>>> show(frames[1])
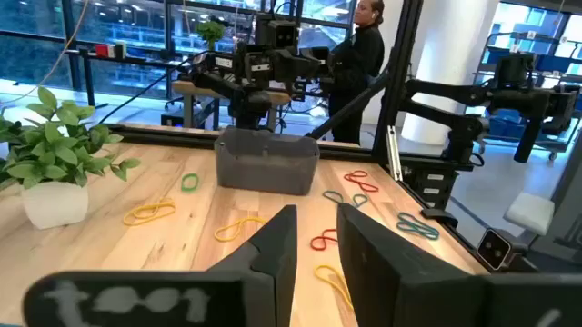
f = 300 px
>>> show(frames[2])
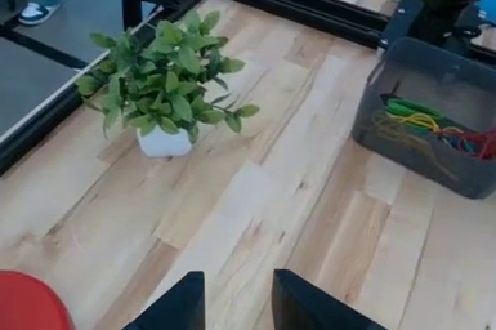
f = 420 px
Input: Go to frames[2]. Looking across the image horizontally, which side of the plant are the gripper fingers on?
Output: right
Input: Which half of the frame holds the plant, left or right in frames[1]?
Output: left
